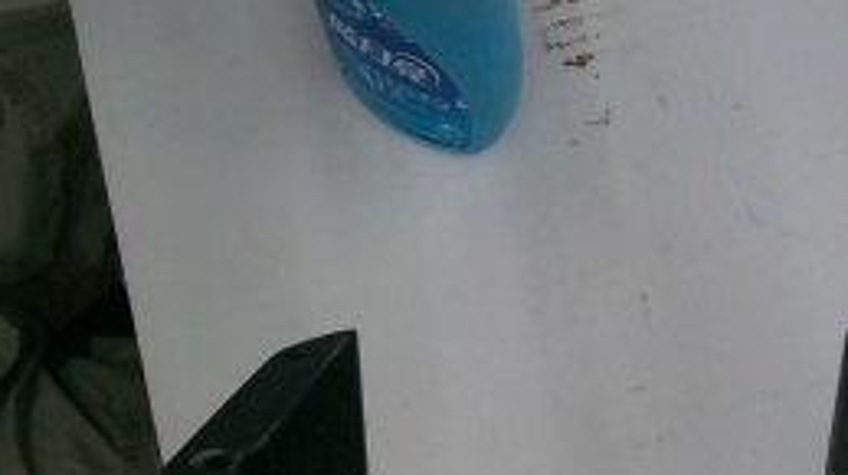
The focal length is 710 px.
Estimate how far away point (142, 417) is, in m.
0.430
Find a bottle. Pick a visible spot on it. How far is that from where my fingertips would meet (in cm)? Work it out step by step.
Where the fingertips would meet: at (588, 378), depth ≈ 11.2 cm
Bottle: at (414, 27), depth ≈ 24.9 cm
Forward = object depth - fingertip depth = 24.9 - 11.2 = 13.7 cm
Right of the fingertips ≈ -5.0 cm
Down from the fingertips ≈ -11.5 cm
Distance = sqrt(forward^2 + right^2 + down^2) = sqrt(13.7^2 + (-5.0)^2 + (-11.5)^2) = 18.6 cm
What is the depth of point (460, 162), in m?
0.349
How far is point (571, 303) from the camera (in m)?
0.345
